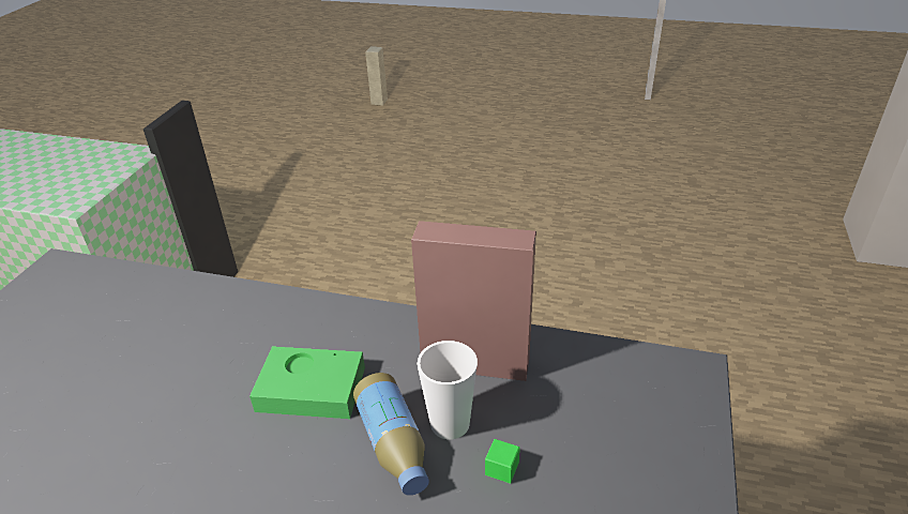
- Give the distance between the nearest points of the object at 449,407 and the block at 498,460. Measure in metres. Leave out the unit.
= 0.04
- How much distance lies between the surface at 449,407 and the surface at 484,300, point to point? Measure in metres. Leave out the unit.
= 0.13
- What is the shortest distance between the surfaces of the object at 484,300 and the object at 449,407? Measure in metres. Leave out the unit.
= 0.05
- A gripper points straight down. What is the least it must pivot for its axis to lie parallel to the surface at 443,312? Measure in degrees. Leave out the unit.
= 0
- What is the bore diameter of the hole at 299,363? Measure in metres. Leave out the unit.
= 0.04
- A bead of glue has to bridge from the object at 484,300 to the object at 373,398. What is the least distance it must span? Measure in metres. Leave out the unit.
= 0.06
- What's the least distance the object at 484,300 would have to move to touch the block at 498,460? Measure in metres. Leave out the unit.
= 0.12
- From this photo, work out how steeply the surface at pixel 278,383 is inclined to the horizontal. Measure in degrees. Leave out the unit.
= 0
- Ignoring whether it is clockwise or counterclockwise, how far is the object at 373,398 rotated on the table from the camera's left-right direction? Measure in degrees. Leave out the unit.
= 68
